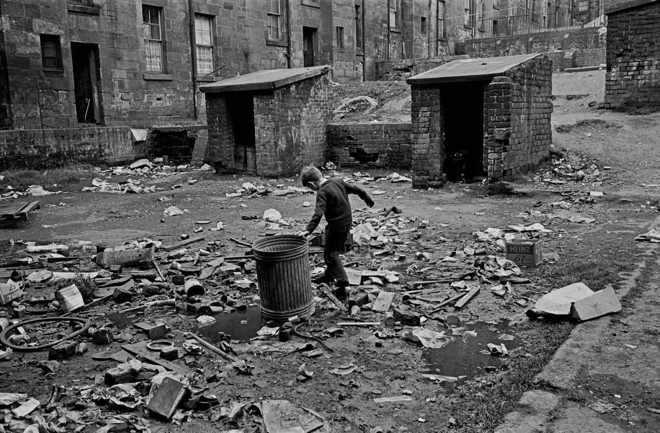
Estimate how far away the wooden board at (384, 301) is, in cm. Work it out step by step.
Endpoints: (387, 291), (379, 312)
Real span: about 24.7 cm
Span in pixels = sqrt((387 - 379)^2 + (312 - 291)^2) = 22 px
Focal length: about 550 px
Distance from the camera = focal length * real span / span in pixels = 550 * 24.7 / 22 = 617.5 cm
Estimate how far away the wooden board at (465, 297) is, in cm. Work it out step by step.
Endpoints: (455, 308), (479, 286)
Real span: about 37.0 cm
Span in pixels = sqrt((479 - 455)^2 + (308 - 286)^2) = 33 px
Distance from the camera = focal length * real span / span in pixels = 550 * 37.0 / 33 = 616.7 cm
